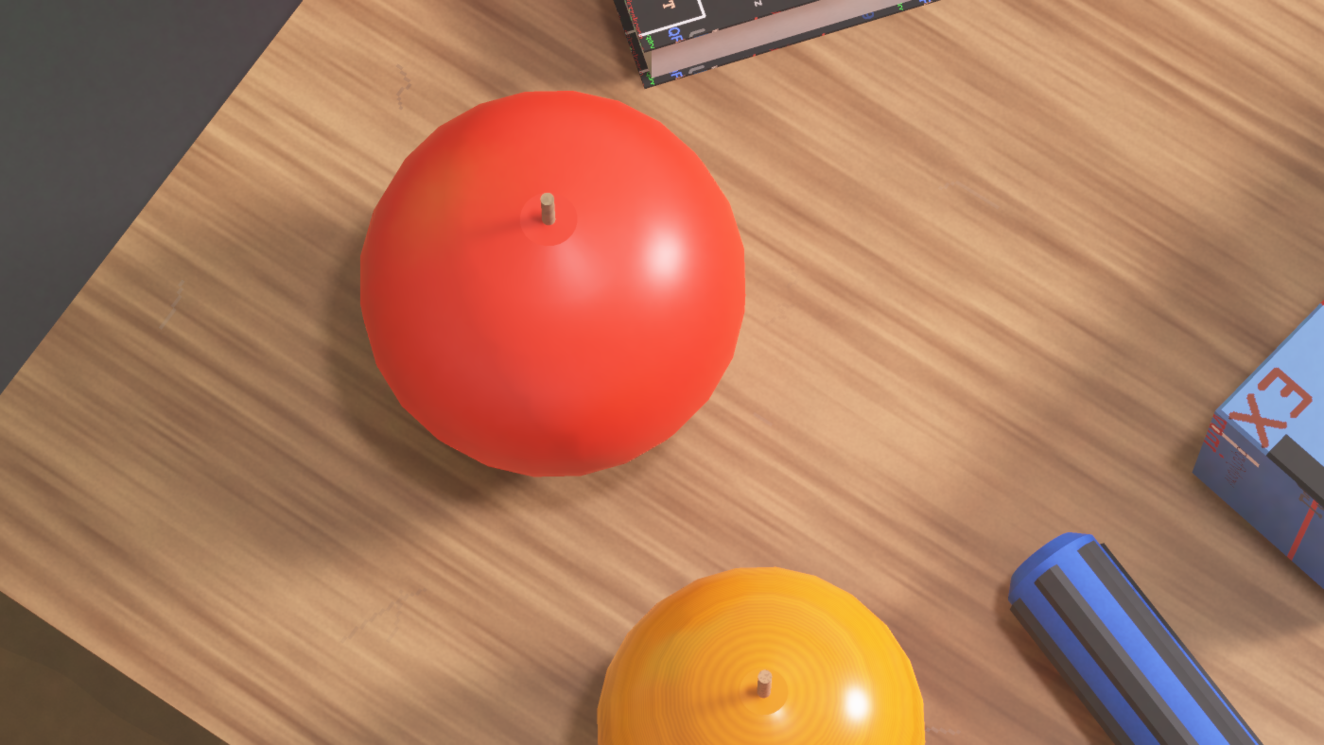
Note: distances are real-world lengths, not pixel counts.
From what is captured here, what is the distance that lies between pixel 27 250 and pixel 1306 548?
263 millimetres

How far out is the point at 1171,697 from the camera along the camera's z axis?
820mm

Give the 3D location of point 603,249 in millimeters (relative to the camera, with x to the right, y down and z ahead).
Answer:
(-11, -23, 801)

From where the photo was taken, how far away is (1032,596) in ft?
2.725

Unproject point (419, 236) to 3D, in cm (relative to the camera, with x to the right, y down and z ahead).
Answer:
(-4.5, -2.5, 80.8)

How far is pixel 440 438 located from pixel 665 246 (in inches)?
2.37

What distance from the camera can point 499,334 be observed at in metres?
0.800

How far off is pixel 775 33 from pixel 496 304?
4.52 inches

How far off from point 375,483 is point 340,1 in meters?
0.105

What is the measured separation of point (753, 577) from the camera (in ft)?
2.632

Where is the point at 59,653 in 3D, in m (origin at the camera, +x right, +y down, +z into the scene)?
(-0.222, 0.103, 1.587)

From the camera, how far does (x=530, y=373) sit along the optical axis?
31.58 inches

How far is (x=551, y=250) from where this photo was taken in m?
0.800

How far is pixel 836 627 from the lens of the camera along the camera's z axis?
2.603 feet

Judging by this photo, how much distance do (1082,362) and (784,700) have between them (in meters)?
0.120

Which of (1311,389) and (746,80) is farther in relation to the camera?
(746,80)

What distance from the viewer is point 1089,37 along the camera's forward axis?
2.916ft

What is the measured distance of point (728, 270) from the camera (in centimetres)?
81.9

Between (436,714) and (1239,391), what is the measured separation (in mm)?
167
